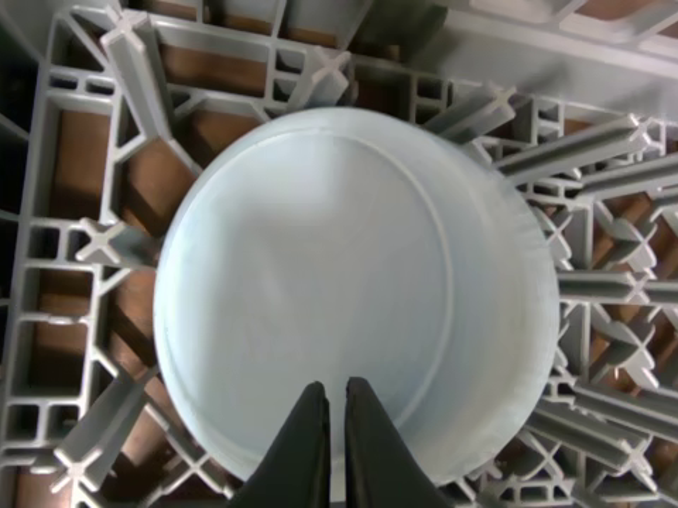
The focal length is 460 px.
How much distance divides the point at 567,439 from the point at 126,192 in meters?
0.208

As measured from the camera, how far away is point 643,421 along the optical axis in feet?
0.665

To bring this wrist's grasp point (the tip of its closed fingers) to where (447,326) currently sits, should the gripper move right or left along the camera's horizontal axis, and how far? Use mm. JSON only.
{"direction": "right", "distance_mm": 29}

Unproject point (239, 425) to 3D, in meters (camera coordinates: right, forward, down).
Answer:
(-0.026, 0.117, 0.044)

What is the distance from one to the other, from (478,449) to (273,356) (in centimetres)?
5.5

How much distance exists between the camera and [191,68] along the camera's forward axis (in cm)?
19.2

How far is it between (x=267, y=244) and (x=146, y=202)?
88 millimetres

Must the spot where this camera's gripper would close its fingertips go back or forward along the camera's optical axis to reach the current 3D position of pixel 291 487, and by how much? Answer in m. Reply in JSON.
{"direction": "back", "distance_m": 0.038}

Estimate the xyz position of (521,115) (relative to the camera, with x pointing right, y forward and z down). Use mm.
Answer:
(90, 225, -68)

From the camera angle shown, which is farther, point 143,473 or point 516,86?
point 516,86

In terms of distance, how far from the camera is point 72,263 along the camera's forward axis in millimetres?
173

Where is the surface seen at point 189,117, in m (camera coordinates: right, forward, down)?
(-0.062, 0.190, -0.057)

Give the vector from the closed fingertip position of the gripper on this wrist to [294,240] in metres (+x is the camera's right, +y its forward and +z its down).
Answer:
(-0.010, 0.029, -0.038)

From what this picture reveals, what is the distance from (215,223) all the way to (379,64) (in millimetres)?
121

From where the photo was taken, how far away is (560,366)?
0.224 m

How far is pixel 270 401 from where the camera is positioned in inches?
4.62

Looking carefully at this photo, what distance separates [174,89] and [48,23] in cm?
4.8

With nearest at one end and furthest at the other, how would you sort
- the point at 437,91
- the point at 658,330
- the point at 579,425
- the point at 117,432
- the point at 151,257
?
the point at 117,432, the point at 151,257, the point at 579,425, the point at 437,91, the point at 658,330

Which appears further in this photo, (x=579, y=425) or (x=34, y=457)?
(x=579, y=425)

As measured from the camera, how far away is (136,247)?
0.155 metres

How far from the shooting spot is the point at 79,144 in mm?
179

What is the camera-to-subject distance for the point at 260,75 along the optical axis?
199 millimetres

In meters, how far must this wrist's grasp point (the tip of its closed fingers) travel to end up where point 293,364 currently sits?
0.026

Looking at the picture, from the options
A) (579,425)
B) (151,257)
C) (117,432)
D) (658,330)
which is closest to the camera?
(117,432)

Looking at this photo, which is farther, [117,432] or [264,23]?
[264,23]

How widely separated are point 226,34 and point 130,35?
75 mm

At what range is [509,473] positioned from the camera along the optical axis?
8.50 inches
